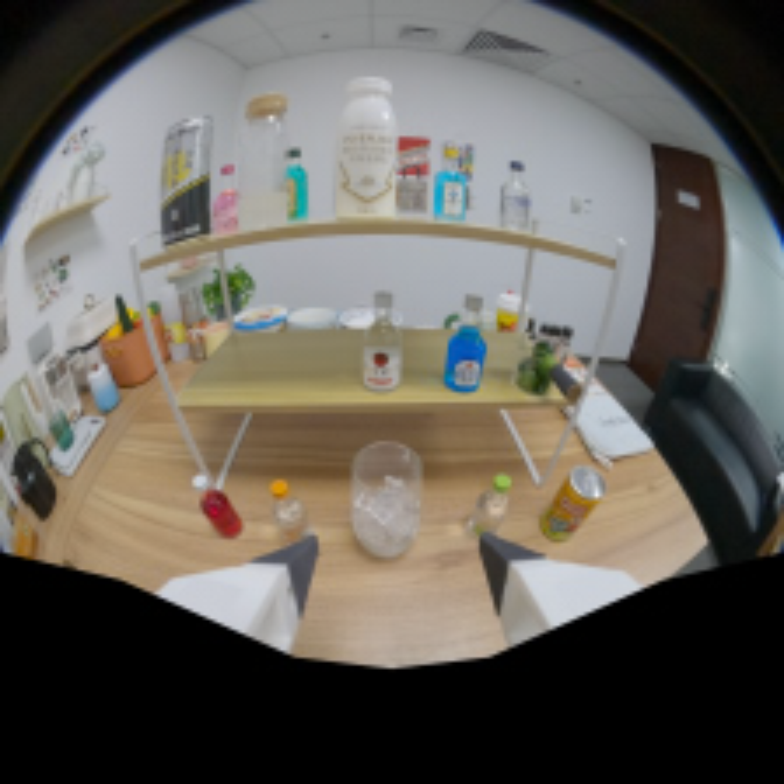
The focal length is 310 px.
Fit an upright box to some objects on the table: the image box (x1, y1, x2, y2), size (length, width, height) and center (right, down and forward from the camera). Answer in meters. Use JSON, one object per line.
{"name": "yellow soda can", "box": [539, 466, 606, 542], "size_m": [0.055, 0.048, 0.094], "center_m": [0.215, 0.145, 0.307]}
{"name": "red liquid bottle", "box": [192, 476, 242, 536], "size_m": [0.040, 0.026, 0.097], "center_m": [-0.202, 0.139, 0.298]}
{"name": "glass with ice", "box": [354, 441, 424, 556], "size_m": [0.069, 0.063, 0.131], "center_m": [-0.006, 0.124, 0.296]}

